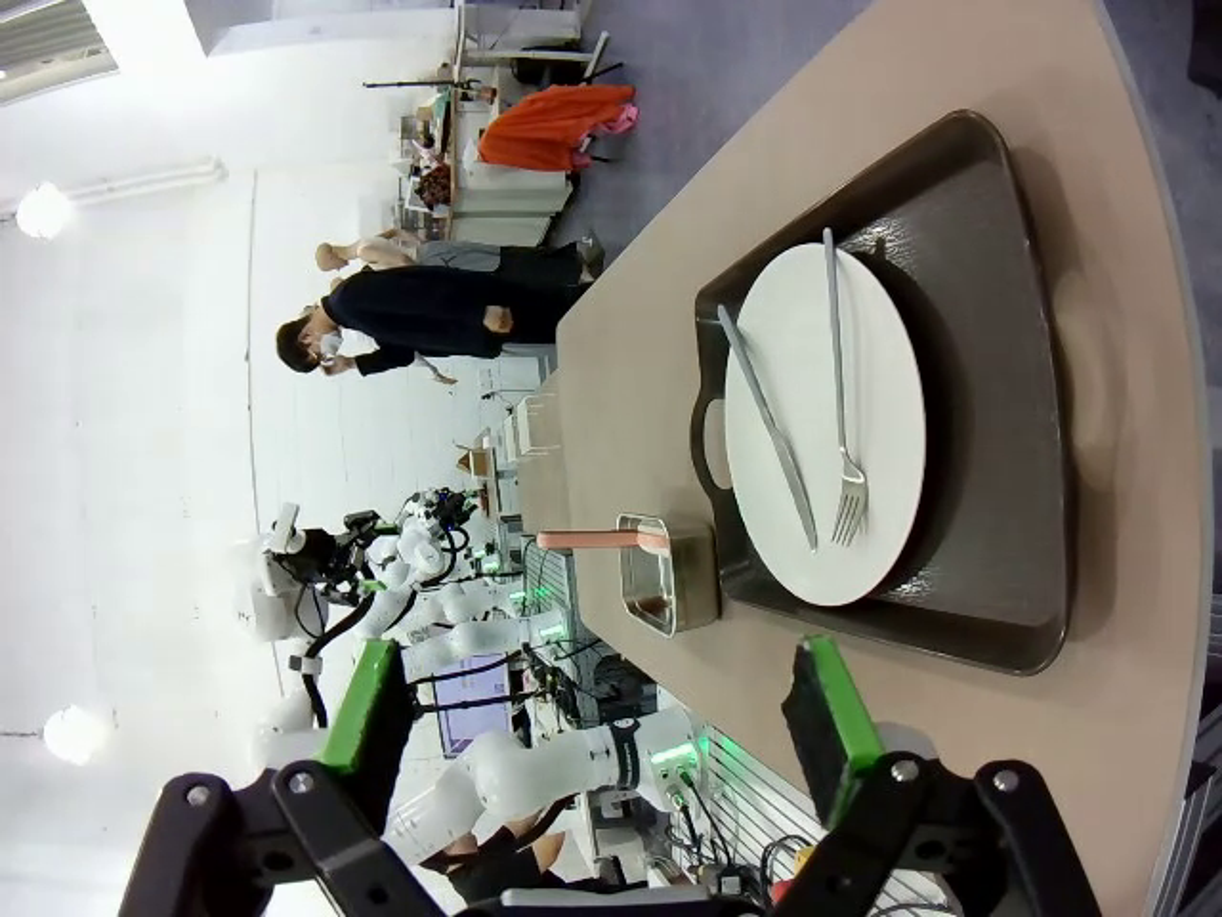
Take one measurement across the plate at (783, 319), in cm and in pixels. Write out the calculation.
Real size ≈ 23.8 cm
Edge pixels: (825, 272), (825, 604)
Size in pixels = 604 − 272 = 332 px
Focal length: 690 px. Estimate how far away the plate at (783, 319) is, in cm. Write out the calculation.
Depth = focal length × real size ÷ size in pixels = 690 × 23.8 ÷ 332 = 49.5 cm
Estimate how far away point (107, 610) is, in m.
3.38
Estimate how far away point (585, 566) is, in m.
1.27
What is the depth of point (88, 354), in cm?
334.5
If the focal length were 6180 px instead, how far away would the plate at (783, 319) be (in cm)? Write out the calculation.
Depth = focal length × real size ÷ size in pixels = 6180 × 23.8 ÷ 332 = 443.0 cm
